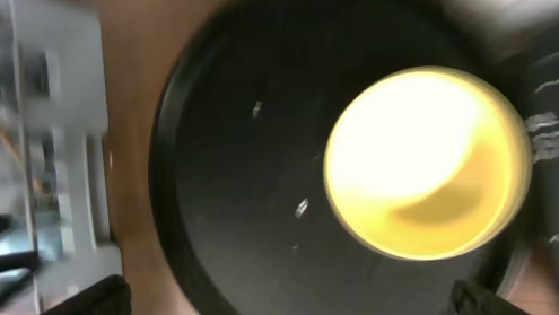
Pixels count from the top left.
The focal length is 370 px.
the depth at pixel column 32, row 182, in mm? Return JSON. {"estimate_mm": 414}
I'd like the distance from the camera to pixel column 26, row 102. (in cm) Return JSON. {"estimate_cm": 41.8}
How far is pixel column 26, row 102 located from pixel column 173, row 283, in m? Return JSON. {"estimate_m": 0.266}
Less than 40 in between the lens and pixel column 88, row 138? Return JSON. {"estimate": true}
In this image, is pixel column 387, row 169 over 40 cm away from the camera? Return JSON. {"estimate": false}
